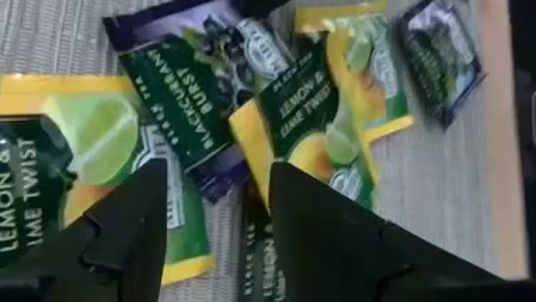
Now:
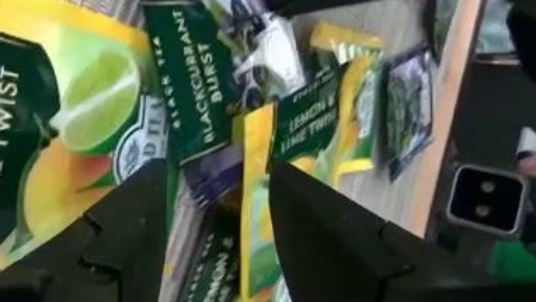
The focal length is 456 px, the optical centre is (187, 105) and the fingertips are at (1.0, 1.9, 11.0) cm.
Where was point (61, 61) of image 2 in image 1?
[64, 120]
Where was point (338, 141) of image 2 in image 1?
[351, 109]
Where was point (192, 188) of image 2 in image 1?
[206, 189]
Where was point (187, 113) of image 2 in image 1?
[182, 129]
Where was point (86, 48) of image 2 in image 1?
[82, 105]
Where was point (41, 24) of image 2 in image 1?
[41, 99]
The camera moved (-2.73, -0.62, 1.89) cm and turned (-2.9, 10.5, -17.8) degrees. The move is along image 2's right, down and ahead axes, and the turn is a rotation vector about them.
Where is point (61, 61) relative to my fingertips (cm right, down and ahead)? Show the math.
In image 1: (64, 120)
Lens distortion: small
Corrected for the turn = (64, 120) rotated by (2.9, -10.5, 17.8) degrees = (-25, 43)
Disparity in x = -25 - 61 = -86 px
Pixels from centre = -25 - 187 = -212 px
Depth = (focal length · move right - pixels from centre · move ahead) / disparity = (456 · (-2.73) - (-212) · 1.89) / (-86) = (-1244.88 - (-400.68)) / (-86) = -844.2 / (-86) = 9.8 cm
Right of the camera = (x - centre x) · depth / focal length = (61 - 187) · 9.8 / 456 = -2.7 cm
Down from the camera = (y - centre y) · depth / focal length = (61 - 105) · 9.8 / 456 = -0.9 cm
From the fingertips = (right, down, depth) - fingertips = (-2.7, -0.9, 9.8) - (1.0, 1.9, 11.0) = (-3.7, -2.8, -1.2) cm
Would the fingertips close on that exact spot? no
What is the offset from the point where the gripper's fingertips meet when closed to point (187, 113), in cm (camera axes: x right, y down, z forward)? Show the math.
In image 1: (182, 129)
Lens distortion: small
Corrected for the turn = (182, 129) rotated by (2.9, -10.5, 17.8) degrees = (95, 91)
Disparity in x = 95 - 187 = -92 px
Pixels from centre = 95 - 187 = -92 px
Depth = (focal length · move right - pixels from centre · move ahead) / disparity = (456 · (-2.73) - (-92) · 1.89) / (-92) = (-1244.88 - (-173.88)) / (-92) = -1071 / (-92) = 11.6 cm
Right of the camera = (x - centre x) · depth / focal length = (187 - 187) · 11.6 / 456 = 0.0 cm
Down from the camera = (y - centre y) · depth / focal length = (113 - 105) · 11.6 / 456 = 0.2 cm
From the fingertips = (right, down, depth) - fingertips = (0.0, 0.2, 11.6) - (1.0, 1.9, 11.0) = (-1.0, -1.7, 0.6) cm
Would the fingertips close on that exact spot? maybe
